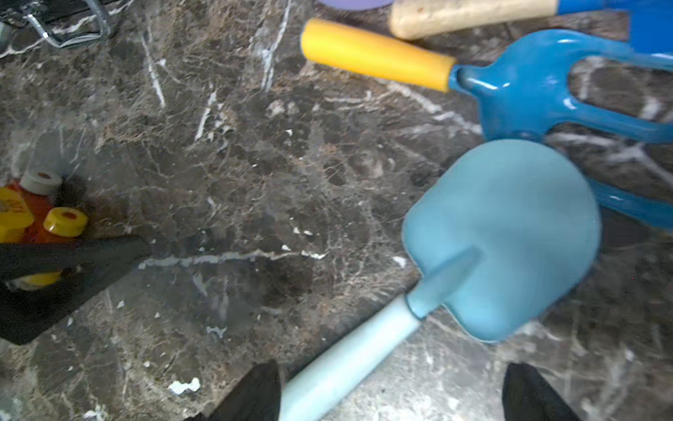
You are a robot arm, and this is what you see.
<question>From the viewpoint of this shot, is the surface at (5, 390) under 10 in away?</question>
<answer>no</answer>
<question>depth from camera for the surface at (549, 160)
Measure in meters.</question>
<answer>0.145 m</answer>
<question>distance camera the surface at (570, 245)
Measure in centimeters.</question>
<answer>14.2 cm</answer>
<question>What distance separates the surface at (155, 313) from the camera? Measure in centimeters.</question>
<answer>29.2 cm</answer>
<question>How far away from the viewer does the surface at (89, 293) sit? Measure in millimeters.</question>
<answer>207 mm</answer>
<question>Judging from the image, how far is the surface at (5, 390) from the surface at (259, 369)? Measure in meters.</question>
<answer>0.425 m</answer>
